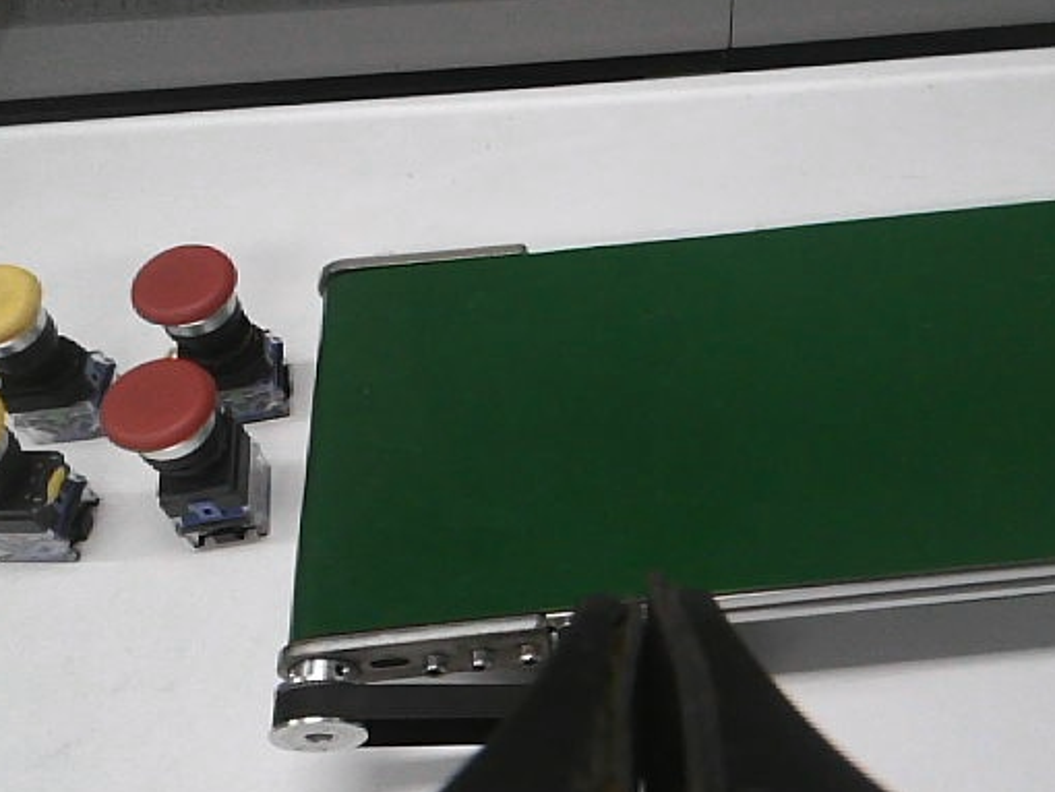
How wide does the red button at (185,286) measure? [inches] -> Roughly 1.5 inches.
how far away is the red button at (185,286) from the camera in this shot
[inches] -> Roughly 14.9 inches.
